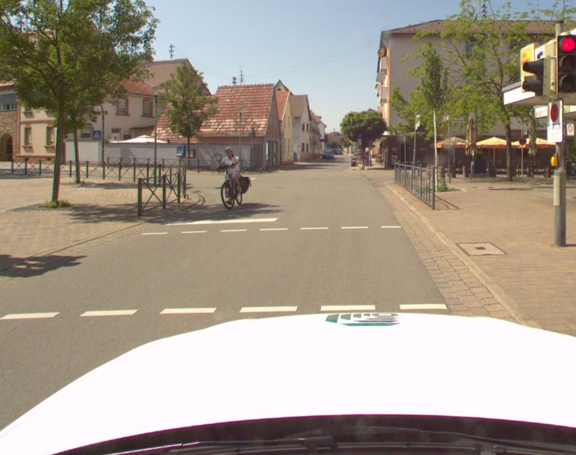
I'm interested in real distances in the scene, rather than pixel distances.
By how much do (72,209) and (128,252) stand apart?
6.40 metres

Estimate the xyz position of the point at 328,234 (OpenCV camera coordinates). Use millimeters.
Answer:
(732, 109, 7799)

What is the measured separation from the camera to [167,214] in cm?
1183

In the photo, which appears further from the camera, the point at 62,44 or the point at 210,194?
the point at 210,194

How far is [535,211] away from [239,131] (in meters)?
32.2

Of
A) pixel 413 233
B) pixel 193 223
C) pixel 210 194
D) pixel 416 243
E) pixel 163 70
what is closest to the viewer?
pixel 416 243

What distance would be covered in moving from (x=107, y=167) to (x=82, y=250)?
34.0 metres

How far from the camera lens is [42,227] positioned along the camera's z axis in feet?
32.8

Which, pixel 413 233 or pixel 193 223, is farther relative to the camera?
pixel 193 223

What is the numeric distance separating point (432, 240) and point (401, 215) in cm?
283

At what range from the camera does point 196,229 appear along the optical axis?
922 centimetres

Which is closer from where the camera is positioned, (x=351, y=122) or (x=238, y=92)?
(x=351, y=122)

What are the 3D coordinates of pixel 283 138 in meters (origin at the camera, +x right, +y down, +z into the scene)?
(-0.33, -8.87, 44.55)

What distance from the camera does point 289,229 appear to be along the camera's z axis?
27.9ft

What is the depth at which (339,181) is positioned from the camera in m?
22.4

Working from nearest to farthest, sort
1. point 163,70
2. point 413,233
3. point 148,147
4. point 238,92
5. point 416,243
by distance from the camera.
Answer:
point 416,243 < point 413,233 < point 148,147 < point 238,92 < point 163,70

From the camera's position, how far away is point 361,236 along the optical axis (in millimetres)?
7571

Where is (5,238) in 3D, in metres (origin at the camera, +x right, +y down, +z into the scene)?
(-4.91, 0.10, 8.93)

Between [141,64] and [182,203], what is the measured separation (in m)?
4.32

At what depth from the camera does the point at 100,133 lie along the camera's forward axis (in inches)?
1523

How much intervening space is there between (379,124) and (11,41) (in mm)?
29242

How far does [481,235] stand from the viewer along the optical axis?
706 centimetres

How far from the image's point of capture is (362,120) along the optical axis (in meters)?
36.3
